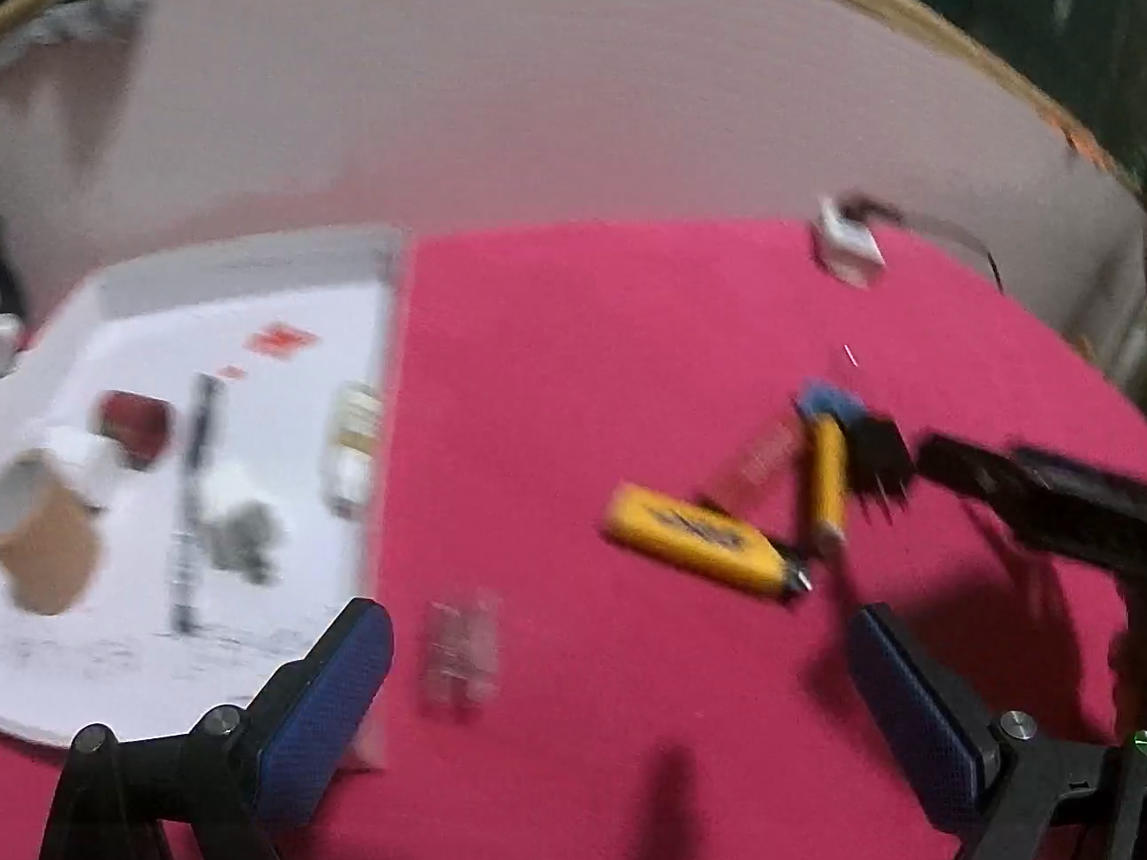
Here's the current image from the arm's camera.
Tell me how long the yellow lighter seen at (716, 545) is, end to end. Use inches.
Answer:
3.3 inches
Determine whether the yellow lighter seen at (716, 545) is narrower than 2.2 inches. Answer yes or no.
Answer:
yes
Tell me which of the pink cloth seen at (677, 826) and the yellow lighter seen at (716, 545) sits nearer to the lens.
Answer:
the pink cloth
